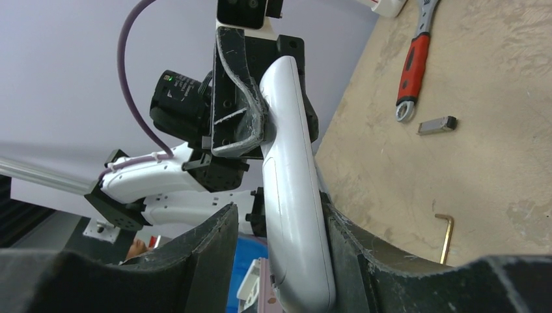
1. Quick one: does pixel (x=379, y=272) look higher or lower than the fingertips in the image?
Pixel (x=379, y=272) is lower in the image.
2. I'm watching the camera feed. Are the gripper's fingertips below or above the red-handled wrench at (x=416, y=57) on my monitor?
In the picture, the gripper's fingertips are below the red-handled wrench at (x=416, y=57).
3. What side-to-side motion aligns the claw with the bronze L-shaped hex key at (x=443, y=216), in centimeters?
Roughly 16.3 cm to the right for the bronze L-shaped hex key at (x=443, y=216).
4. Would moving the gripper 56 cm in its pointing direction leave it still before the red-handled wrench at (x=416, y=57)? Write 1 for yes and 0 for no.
0
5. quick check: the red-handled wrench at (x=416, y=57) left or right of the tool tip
Easy: right.
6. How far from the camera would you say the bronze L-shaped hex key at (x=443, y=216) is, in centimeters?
Maybe 27.9 cm.
